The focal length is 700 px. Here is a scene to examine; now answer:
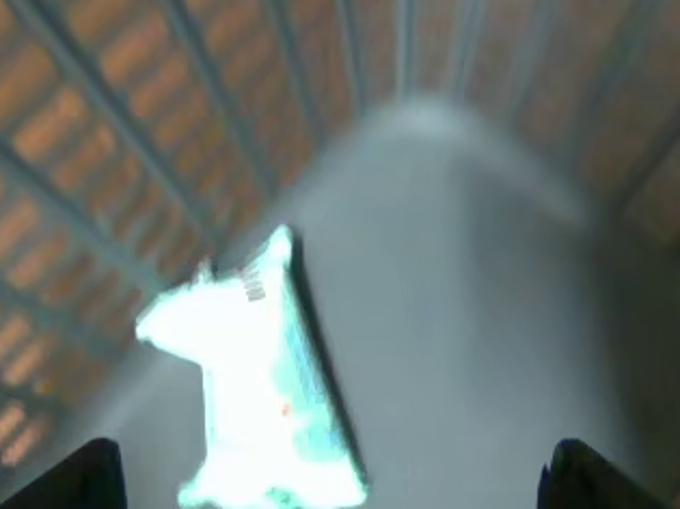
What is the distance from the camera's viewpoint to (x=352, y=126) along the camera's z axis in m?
0.38

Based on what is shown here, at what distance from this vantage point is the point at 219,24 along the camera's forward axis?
0.24 m

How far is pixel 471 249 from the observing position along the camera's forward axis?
1.191ft

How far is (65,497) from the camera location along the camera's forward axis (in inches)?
3.00

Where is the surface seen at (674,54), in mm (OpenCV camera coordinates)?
(122, -73, 254)

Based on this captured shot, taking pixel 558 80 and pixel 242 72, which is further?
pixel 558 80

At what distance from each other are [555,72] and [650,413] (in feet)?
0.54

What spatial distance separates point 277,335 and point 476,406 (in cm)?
10.1

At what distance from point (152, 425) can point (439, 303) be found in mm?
154

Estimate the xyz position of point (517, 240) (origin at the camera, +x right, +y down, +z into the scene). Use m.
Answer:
(0.091, -0.007, 0.362)

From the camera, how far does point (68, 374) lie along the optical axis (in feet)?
1.02

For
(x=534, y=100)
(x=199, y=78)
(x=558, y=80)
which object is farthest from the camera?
(x=534, y=100)

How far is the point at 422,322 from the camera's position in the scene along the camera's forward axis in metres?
0.35

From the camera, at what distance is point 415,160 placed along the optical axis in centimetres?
38.1

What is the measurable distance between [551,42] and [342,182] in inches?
5.24

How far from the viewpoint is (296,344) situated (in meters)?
0.33

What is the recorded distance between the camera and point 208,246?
0.34 metres

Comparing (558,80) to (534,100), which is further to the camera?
(534,100)

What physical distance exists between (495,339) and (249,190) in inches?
5.53

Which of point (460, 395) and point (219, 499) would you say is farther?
point (460, 395)

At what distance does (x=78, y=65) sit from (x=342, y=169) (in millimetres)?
193

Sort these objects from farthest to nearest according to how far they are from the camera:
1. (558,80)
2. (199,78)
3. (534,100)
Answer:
(534,100) → (558,80) → (199,78)

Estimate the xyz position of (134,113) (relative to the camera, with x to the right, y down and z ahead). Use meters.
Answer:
(-0.070, -0.049, 0.237)
